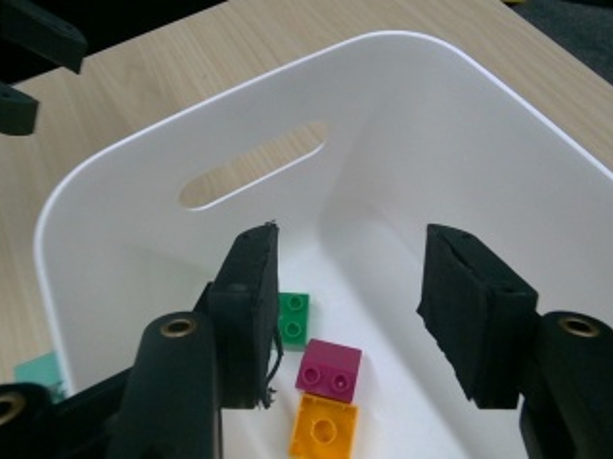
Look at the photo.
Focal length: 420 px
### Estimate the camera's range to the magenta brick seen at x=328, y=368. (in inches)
8.9

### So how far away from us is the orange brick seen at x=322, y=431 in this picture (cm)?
22.0

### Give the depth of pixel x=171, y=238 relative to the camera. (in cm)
21.4

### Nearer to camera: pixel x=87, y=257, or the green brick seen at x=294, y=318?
pixel x=87, y=257

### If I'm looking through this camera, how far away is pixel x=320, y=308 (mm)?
271

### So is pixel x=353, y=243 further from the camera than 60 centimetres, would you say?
Nope.

